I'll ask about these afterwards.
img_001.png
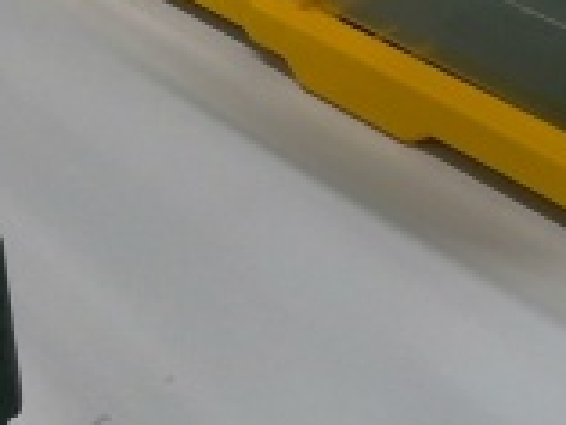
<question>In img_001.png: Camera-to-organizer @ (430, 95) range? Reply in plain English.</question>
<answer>Measured from the camera, the organizer @ (430, 95) is 25.1 cm away.</answer>
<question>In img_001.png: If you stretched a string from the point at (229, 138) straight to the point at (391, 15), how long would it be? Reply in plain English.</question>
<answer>The straight-line distance between the point at (229, 138) and the point at (391, 15) is 6.9 cm.</answer>
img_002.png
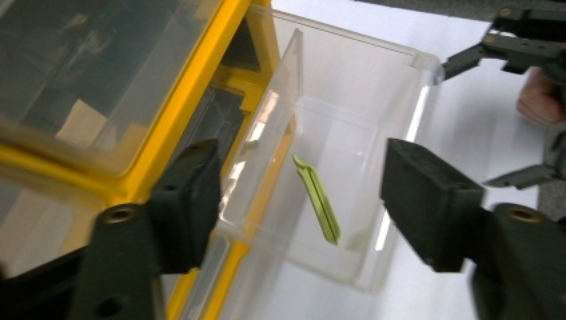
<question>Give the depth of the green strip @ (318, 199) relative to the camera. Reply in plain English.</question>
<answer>The depth of the green strip @ (318, 199) is 19.2 cm.</answer>
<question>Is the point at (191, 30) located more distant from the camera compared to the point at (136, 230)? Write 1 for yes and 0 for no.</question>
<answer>1</answer>
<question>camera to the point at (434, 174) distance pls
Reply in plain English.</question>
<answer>Measured from the camera, the point at (434, 174) is 7.7 cm away.</answer>
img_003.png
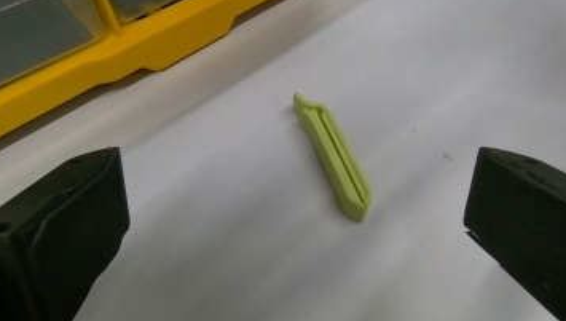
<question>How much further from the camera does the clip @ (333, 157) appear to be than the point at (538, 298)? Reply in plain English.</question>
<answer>The extra depth of the clip @ (333, 157) over the point at (538, 298) is 6.9 cm.</answer>
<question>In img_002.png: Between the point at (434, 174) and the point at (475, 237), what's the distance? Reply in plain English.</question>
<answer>The point at (434, 174) and the point at (475, 237) sit about 1.8 cm from each other.</answer>
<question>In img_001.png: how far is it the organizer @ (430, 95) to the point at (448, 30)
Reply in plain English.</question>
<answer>The distance of the organizer @ (430, 95) from the point at (448, 30) is about 2.2 cm.</answer>
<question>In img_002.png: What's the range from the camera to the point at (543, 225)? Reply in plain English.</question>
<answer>Seen from the camera, the point at (543, 225) lies at a depth of 6.4 cm.</answer>
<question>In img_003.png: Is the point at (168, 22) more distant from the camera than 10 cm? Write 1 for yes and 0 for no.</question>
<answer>1</answer>
